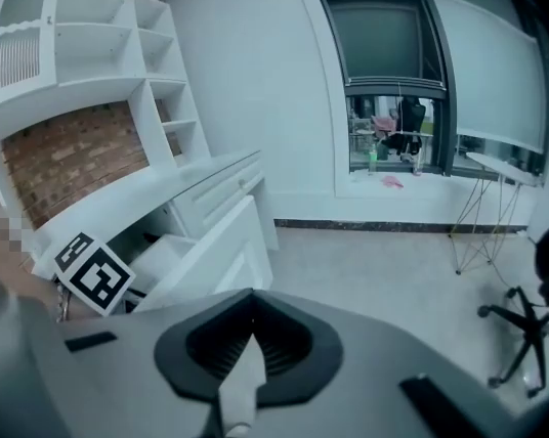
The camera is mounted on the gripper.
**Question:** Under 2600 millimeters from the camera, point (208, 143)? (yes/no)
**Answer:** Yes

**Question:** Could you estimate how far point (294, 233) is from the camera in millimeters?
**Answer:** 1275

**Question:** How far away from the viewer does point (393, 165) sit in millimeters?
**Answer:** 1066

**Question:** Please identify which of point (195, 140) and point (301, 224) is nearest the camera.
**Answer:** point (195, 140)

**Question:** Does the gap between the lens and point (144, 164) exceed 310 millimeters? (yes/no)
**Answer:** Yes

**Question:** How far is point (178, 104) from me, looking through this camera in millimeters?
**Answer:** 692

